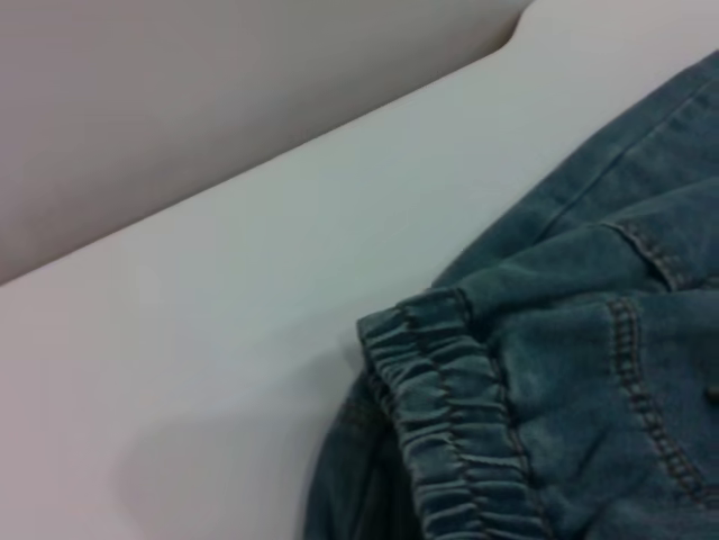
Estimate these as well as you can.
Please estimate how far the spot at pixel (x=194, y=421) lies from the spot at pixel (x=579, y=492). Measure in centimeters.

14.0

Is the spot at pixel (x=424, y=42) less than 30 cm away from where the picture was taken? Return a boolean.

False

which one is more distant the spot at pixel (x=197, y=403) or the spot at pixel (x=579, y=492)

spot at pixel (x=197, y=403)

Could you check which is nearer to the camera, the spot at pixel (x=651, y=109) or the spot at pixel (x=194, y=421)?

spot at pixel (x=194, y=421)

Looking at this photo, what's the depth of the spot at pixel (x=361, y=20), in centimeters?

35.5

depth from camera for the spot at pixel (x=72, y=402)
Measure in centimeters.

26.7

